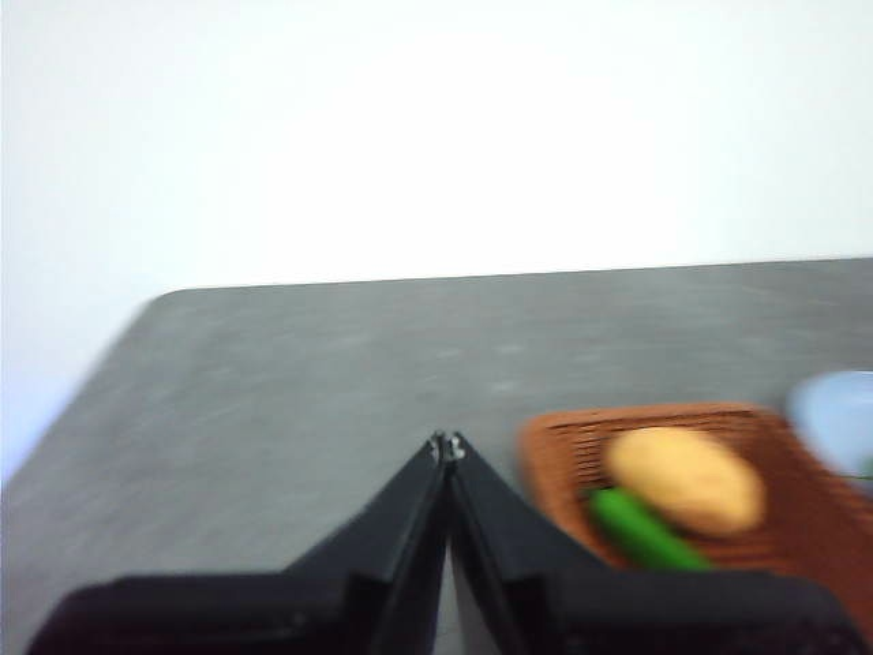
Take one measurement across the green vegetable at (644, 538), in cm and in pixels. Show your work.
True size ≈ 3.1 cm
Opposite edges: (628, 557), (660, 520)
Apparent size = √((660 - 628)² + (557 - 520)²) = 49 px
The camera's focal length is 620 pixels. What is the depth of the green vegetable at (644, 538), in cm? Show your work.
Depth = focal length × true size / apparent size = 620 × 3.1 / 49 = 39.2 cm
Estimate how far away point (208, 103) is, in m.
0.682
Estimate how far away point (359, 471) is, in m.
0.490
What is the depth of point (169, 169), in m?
0.712
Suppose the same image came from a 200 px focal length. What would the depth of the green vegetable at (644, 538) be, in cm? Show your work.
Depth = focal length × true size / apparent size = 200 × 3.1 / 49 = 12.7 cm
